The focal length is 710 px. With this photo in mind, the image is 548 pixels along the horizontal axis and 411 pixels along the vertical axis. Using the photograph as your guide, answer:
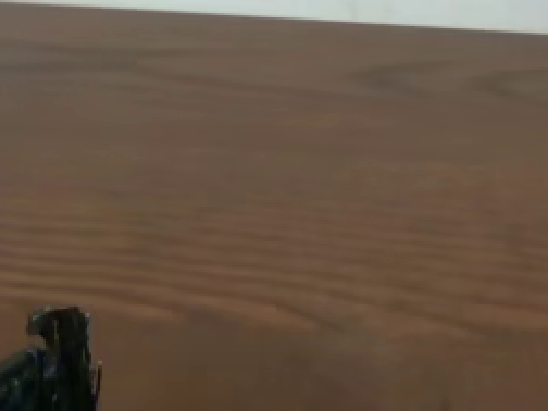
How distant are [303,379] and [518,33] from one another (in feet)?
1.29

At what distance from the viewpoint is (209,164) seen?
0.44 m

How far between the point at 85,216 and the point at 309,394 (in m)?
0.17

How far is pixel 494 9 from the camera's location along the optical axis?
0.56 m

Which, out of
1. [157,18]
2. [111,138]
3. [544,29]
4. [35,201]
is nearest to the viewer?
[35,201]

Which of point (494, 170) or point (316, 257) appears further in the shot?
point (494, 170)

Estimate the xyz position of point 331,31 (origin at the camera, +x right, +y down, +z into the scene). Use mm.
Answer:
(48, -144, 579)

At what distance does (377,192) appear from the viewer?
0.40 metres

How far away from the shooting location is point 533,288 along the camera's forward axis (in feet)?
1.10

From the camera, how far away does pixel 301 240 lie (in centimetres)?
37.6

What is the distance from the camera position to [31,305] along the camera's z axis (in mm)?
354

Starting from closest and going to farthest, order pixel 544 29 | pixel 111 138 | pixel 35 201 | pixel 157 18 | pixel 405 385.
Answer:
1. pixel 405 385
2. pixel 35 201
3. pixel 111 138
4. pixel 544 29
5. pixel 157 18

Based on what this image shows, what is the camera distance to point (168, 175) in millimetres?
430

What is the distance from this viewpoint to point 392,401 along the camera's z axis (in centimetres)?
29.3

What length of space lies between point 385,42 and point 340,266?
26.6 cm

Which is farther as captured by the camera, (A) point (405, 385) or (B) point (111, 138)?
(B) point (111, 138)

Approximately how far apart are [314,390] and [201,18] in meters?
0.40

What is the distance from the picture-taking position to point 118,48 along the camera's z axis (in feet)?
1.87

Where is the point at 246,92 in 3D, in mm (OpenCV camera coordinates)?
(-17, -79, 503)

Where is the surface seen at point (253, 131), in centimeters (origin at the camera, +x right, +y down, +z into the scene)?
(-1.1, -4.8, 46.3)

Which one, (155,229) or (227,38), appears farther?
(227,38)

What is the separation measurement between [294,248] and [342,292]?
0.04 meters

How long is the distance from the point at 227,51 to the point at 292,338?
0.978 feet
